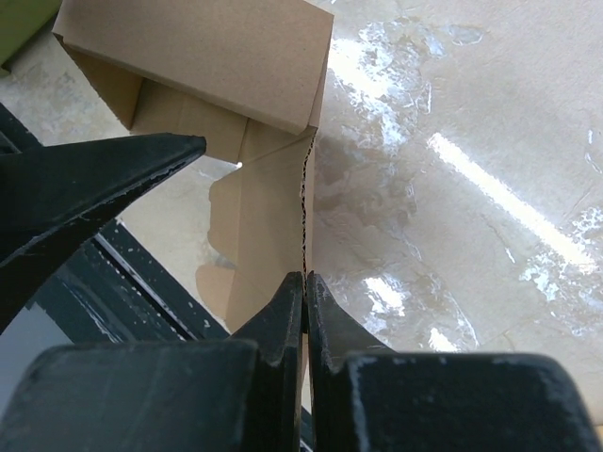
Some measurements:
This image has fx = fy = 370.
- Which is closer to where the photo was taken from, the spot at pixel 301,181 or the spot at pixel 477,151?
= spot at pixel 301,181
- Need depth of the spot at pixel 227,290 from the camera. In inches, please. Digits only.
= 13.8
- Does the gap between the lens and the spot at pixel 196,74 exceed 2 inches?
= yes
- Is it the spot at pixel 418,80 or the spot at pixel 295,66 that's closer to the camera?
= spot at pixel 295,66
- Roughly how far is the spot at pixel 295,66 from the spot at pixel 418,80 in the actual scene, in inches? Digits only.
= 6.8
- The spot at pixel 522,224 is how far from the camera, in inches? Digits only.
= 10.9
